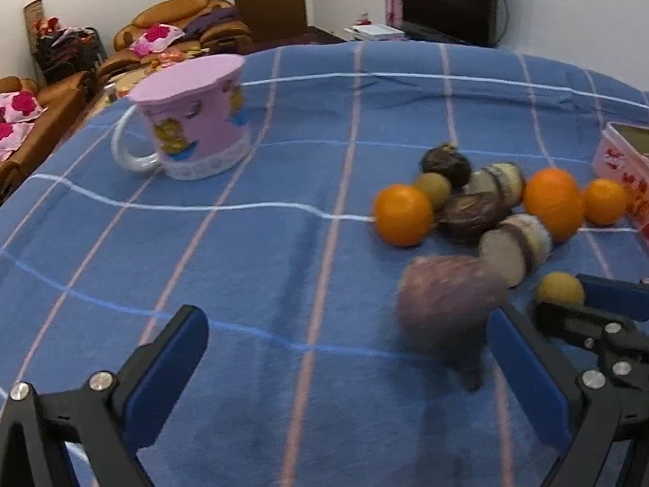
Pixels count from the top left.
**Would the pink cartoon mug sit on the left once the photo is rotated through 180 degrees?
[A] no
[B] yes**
A

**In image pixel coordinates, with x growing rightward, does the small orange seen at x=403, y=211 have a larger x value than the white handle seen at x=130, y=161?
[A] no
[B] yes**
B

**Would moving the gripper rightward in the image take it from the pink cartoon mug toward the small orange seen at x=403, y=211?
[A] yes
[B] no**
A

